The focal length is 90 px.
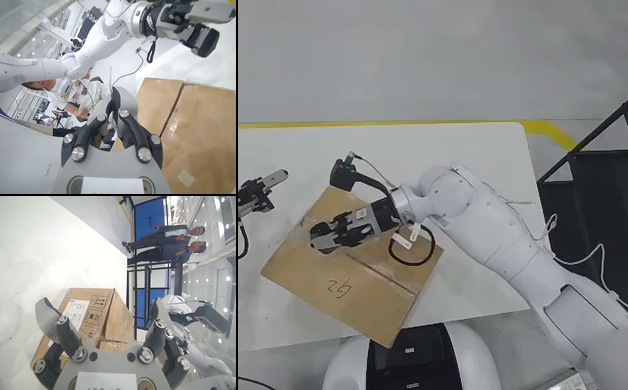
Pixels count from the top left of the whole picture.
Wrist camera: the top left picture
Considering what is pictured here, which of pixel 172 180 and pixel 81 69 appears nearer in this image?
pixel 172 180

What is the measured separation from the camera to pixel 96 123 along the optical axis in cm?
7.8

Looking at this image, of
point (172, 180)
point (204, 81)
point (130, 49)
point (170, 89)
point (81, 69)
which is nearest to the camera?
point (172, 180)

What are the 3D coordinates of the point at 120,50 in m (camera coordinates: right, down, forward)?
(0.177, -1.159, 2.346)

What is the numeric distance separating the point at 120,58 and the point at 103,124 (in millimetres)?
2240

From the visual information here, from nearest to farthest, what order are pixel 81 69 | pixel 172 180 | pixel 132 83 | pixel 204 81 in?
1. pixel 172 180
2. pixel 204 81
3. pixel 81 69
4. pixel 132 83

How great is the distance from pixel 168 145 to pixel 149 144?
0.452ft

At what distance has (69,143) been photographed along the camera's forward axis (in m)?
0.066

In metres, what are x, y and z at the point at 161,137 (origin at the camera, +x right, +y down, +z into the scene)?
(0.099, 0.093, 0.174)

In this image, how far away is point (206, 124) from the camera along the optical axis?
4.88 inches

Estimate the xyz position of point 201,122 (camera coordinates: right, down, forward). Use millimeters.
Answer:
(145, 49, 130)

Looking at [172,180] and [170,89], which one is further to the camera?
[170,89]

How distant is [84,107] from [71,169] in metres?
0.934

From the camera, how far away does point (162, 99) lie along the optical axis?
0.671 feet

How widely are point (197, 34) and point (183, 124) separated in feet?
0.513

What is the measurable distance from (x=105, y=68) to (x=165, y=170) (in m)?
2.711

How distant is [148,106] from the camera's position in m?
0.229

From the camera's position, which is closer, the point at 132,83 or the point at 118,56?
the point at 132,83

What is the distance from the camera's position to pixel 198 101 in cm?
14.4

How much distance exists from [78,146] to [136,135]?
43 mm

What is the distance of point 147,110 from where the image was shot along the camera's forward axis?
8.95 inches

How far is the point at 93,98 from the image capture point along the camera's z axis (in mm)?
932

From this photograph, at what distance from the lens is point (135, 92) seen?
1.322 metres
